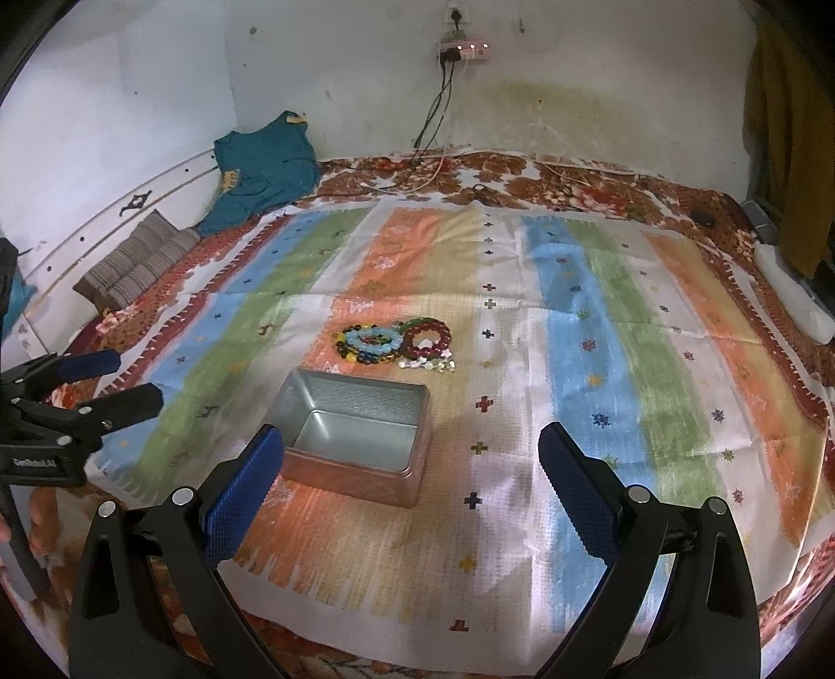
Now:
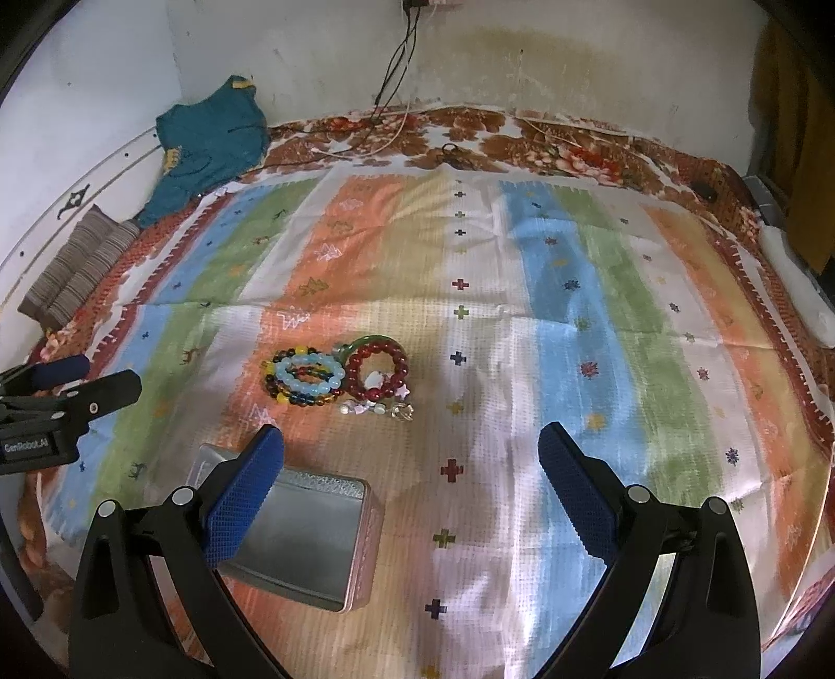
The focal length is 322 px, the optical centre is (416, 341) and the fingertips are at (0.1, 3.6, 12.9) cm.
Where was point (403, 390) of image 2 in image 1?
[447, 352]
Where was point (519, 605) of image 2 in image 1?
[540, 507]
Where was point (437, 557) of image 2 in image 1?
[474, 461]
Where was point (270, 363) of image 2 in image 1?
[340, 334]
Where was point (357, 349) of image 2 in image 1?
[411, 326]
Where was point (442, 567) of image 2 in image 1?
[478, 470]
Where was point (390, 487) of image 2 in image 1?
[436, 417]
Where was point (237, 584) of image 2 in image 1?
[300, 489]
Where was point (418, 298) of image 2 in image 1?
[458, 294]
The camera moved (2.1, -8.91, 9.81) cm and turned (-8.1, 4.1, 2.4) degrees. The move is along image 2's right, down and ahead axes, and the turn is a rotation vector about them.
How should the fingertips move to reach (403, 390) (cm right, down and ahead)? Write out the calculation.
Match in image 1: (447, 352)
Lens distortion: small
Without the rotation = (447, 352) rotated by (8.1, -4.1, -2.4) degrees = (423, 306)
Disparity in y = 306 - 390 = -84 px
Pixels from centre = 306 - 341 = -35 px
Depth = (focal length * move down - pixels from centre * move ahead) / disparity = (322 * (-8.91) - (-35) * 9.81) / (-84) = (-2869.02 - (-343.35)) / (-84) = -2525.67 / (-84) = 30.1 cm
Right of the camera = (x - centre x) * depth / focal length = (403 - 416) * 30.1 / 322 = -1.2 cm
Down from the camera = (y - centre y) * depth / focal length = (390 - 341) * 30.1 / 322 = 4.6 cm
From the fingertips = (right, down, depth) - fingertips = (-1.2, 4.6, 30.1) - (0.1, 3.6, 12.9) = (-1.3, 1.0, 17.2) cm
Is that point where the fingertips would close? no
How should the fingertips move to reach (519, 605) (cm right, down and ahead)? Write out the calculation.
Match in image 1: (540, 507)
Lens distortion: too large to triangulate
Depth by eye ≈ 16.9 cm
Right of the camera ≈ 7.6 cm
Down from the camera ≈ 19.5 cm
From the fingertips = (right, down, depth) - fingertips = (7.6, 19.5, 16.9) - (0.1, 3.6, 12.9) = (7.5, 15.9, 4.0) cm
Is that point where the fingertips would close? no
